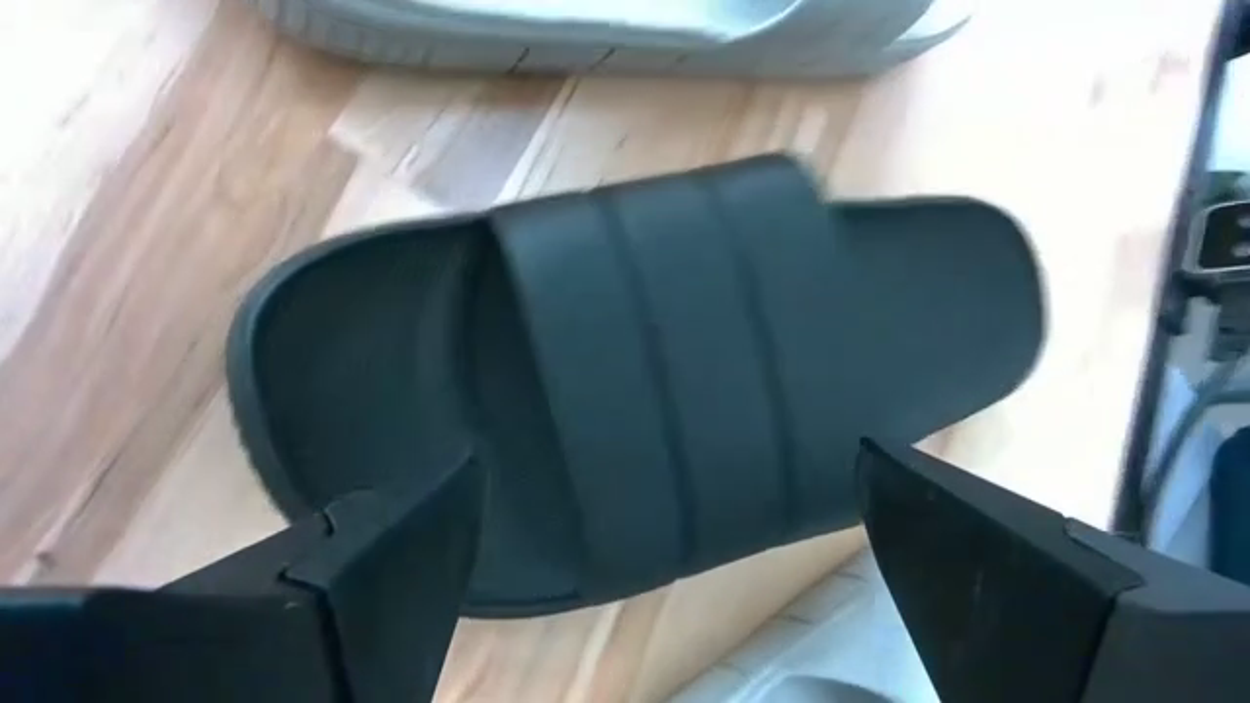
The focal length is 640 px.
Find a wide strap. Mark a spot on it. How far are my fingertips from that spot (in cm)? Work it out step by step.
Where the fingertips would meet: pixel (687, 467), depth ~ 11.0 cm
Wide strap: pixel (674, 286), depth ~ 14.3 cm
Ahead = object depth - fingertip depth = 14.3 - 11.0 = 3.3 cm
Right of the fingertips ~ 0.0 cm
Down from the fingertips ~ -3.5 cm
Distance = sqrt(ahead**2 + right**2 + down**2) = sqrt(3.3**2 + 0.0**2 + (-3.5)**2) = 4.8 cm
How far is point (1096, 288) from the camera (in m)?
0.316
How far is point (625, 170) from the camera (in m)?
0.202
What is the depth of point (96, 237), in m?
0.141
